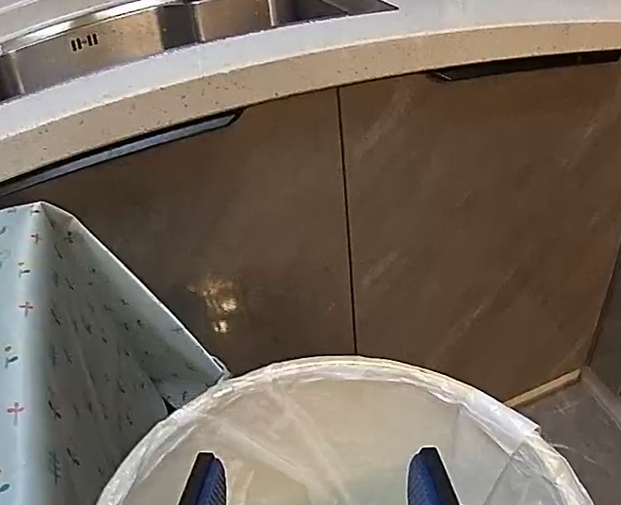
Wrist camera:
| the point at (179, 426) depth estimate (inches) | 12 |
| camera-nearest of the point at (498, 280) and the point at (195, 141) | point at (195, 141) |
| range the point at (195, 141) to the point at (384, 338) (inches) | 16 |
